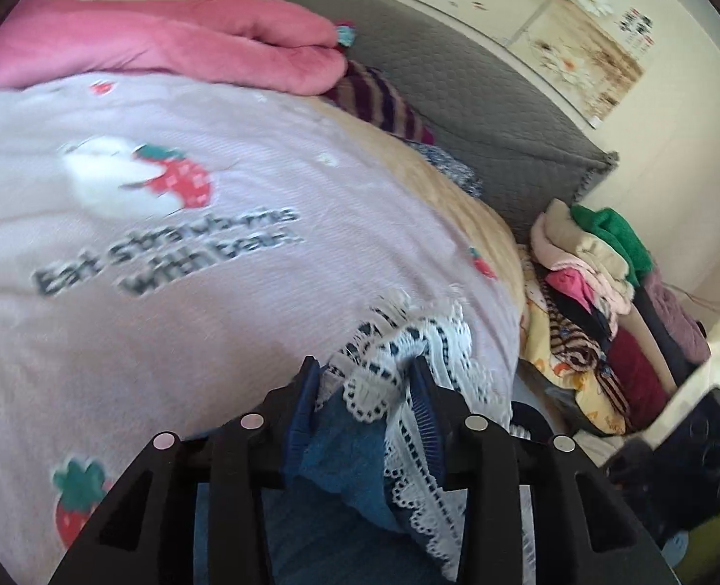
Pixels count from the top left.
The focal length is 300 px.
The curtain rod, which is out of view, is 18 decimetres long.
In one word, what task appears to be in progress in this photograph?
Folding

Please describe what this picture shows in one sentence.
A black two-jawed gripper is at a blue garment with white lace trim on a bed with a strawberry-print cover, with a grey headboard and a pile of clothes behind.

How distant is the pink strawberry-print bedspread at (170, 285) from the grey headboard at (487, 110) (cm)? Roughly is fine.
132 cm.

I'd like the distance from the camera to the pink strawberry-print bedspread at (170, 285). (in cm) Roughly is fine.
17 cm.

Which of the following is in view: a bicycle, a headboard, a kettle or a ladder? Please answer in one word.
Headboard

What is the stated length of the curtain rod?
The curtain rod is 18 decimetres long.

